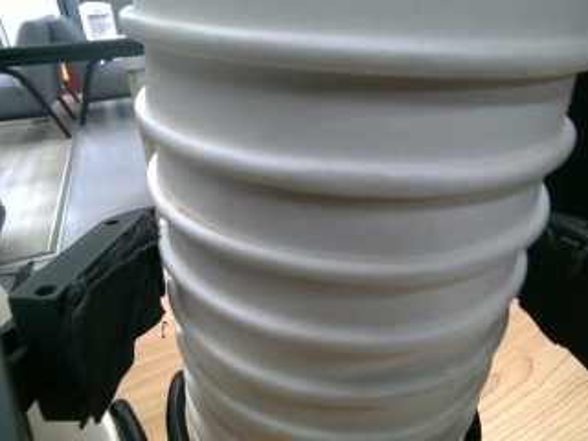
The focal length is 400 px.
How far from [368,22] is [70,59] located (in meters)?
1.07

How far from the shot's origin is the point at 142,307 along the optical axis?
8.4 centimetres

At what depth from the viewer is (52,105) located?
2944 millimetres

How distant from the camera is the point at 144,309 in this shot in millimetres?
85

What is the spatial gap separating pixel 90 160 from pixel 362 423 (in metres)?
2.75

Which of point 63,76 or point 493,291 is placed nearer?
point 493,291

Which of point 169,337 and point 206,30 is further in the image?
point 169,337

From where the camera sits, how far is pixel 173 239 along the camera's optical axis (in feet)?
0.22

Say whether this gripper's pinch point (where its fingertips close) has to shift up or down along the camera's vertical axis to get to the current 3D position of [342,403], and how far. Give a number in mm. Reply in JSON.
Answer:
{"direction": "down", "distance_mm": 21}

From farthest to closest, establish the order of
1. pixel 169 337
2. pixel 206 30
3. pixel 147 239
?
pixel 169 337
pixel 147 239
pixel 206 30

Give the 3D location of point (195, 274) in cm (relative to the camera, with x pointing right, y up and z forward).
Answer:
(-1.5, -0.9, 6.3)

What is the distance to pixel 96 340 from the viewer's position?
0.07 m

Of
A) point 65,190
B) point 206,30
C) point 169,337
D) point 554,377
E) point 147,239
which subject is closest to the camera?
point 206,30

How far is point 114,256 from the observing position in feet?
0.25

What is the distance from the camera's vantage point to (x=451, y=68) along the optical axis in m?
0.04

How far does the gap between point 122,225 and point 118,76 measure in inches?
133.91

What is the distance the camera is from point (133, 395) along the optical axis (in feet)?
0.93

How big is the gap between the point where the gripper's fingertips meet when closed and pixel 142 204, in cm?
198.6

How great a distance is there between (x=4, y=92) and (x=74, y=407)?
3.20 m

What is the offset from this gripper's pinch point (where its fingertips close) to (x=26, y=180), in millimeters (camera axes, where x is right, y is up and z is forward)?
(-1505, 229, 2120)

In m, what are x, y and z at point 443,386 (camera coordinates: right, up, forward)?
(0.025, -0.027, 0.065)

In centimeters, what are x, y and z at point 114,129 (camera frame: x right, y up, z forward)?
(-134.1, 68.2, 299.6)

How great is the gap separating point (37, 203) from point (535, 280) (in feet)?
7.64

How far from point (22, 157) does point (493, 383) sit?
117.96 inches

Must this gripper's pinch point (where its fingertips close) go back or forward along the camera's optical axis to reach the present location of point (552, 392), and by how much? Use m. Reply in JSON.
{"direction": "forward", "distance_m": 0.160}

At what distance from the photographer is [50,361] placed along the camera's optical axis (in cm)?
6.5

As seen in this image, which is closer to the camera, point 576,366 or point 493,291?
point 493,291
